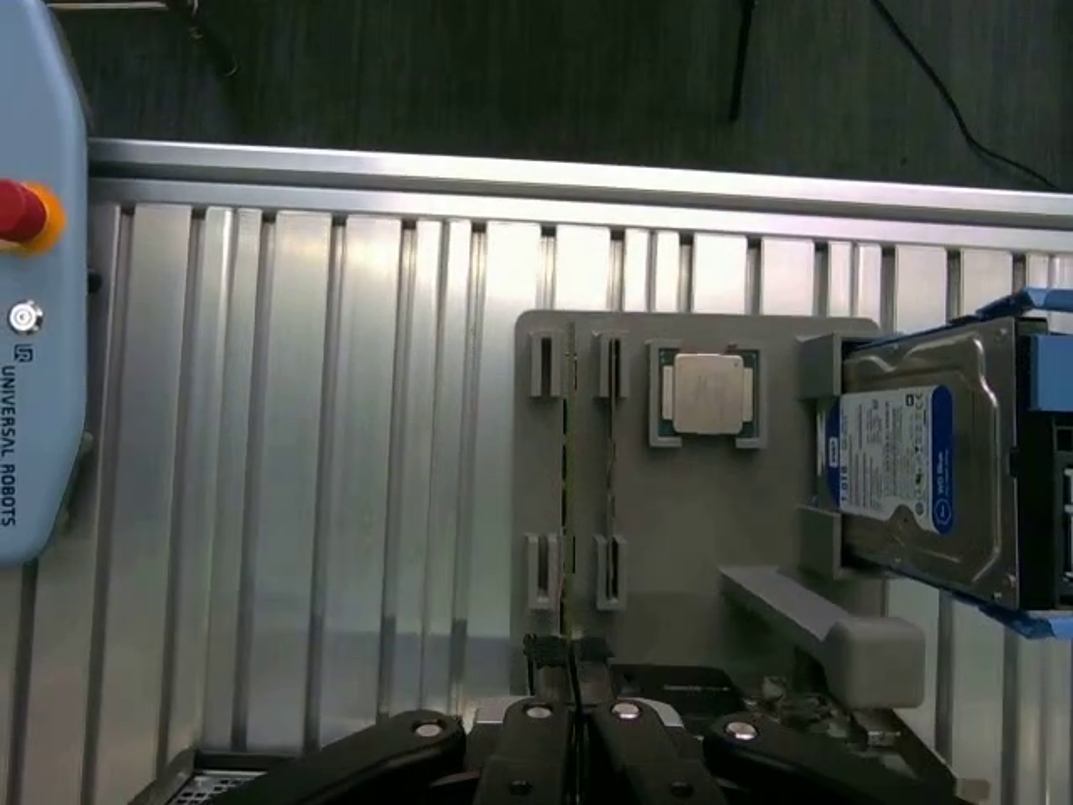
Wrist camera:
Prompt: Before I pick it up, is the square silver processor at (x=710, y=403) wider than 8 cm? (yes/no)
Response: no

Prompt: How far is the hard drive at (x=948, y=468) away from the square silver processor at (x=710, y=403) (cm)? Digits only.
Response: 12.4

Prompt: Identify the one closer to the camera: the hard drive or the square silver processor at (x=710, y=403).
Response: hard drive

